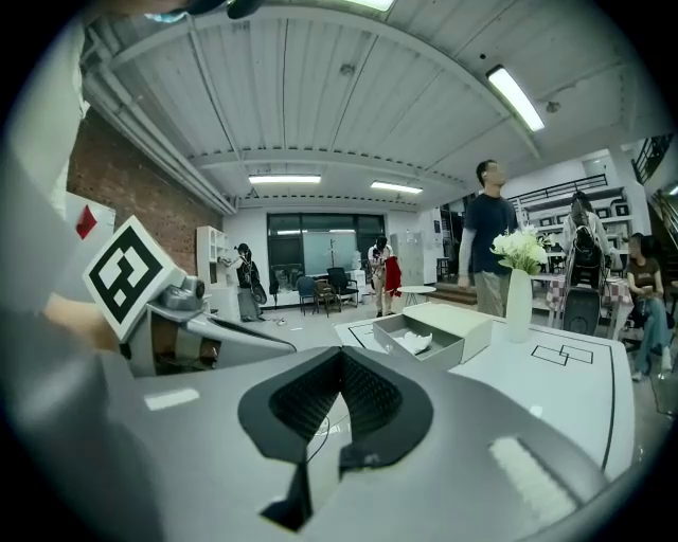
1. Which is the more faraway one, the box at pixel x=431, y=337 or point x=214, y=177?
Point x=214, y=177.
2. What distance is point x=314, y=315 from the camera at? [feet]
10.4 ft.
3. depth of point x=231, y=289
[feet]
8.3 ft.
